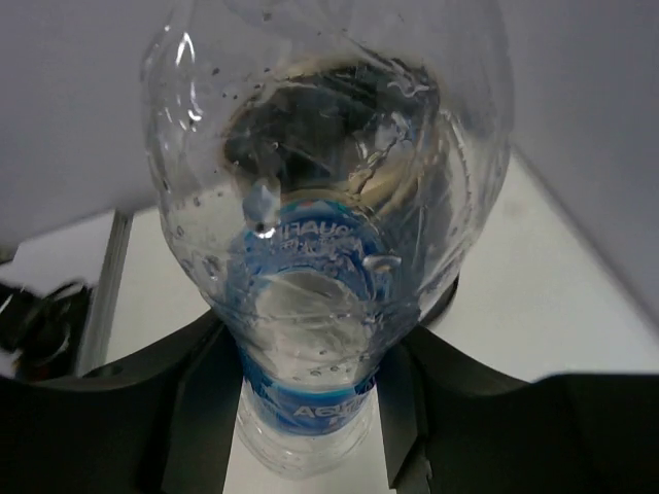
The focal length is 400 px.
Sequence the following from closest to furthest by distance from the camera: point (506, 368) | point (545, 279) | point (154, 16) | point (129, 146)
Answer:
point (506, 368) → point (545, 279) → point (154, 16) → point (129, 146)

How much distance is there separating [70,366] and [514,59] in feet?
2.582

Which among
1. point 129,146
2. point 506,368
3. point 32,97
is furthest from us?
point 129,146

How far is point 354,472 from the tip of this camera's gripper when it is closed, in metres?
0.350

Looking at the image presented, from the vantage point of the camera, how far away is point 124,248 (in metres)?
0.753

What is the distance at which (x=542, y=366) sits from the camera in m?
0.436

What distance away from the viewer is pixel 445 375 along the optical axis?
0.074 m

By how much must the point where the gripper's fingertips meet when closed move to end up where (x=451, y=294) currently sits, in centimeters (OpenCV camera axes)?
(16.2, 3.7, 36.5)

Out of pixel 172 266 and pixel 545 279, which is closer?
pixel 545 279

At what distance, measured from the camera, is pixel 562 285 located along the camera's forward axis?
483mm

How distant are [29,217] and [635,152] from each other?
1003 millimetres

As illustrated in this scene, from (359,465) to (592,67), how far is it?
488 millimetres

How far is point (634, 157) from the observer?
1.316 feet

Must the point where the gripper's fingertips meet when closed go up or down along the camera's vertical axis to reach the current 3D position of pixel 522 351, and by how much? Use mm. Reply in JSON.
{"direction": "down", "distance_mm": 94}

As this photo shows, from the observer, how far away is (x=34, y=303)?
0.566 meters

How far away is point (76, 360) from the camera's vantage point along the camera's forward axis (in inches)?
23.58

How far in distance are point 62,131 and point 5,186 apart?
178 millimetres

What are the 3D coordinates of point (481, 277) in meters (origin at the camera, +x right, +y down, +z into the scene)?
(0.196, 0.031, 0.519)

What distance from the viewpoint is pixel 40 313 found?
0.574 m

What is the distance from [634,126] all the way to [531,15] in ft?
0.677

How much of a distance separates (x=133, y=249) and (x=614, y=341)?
739 mm

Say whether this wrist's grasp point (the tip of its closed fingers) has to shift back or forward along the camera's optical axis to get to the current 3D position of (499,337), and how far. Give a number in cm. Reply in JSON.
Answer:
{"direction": "forward", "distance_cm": 31.9}

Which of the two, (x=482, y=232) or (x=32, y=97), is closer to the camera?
(x=482, y=232)

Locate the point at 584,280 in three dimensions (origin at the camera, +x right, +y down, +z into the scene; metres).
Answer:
(0.305, 0.033, 0.479)

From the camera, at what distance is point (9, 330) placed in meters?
0.536

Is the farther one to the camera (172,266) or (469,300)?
(172,266)

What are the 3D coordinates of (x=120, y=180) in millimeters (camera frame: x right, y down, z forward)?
(-410, -142, 786)
